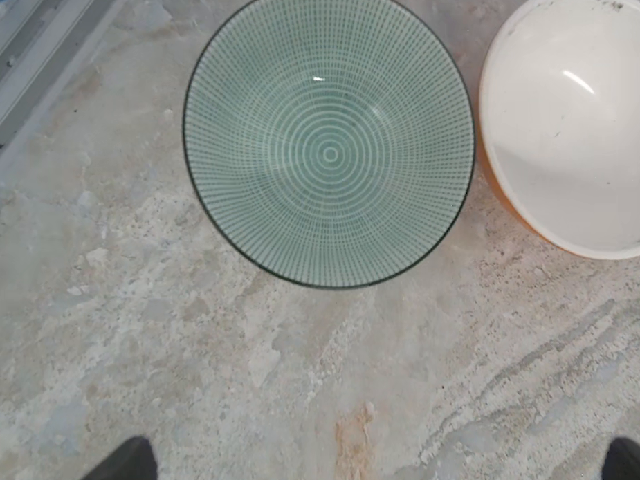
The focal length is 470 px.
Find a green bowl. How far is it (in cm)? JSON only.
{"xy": [328, 117], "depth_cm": 22.6}
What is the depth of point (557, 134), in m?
0.259
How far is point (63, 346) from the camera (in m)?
0.202
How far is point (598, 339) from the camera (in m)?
0.256
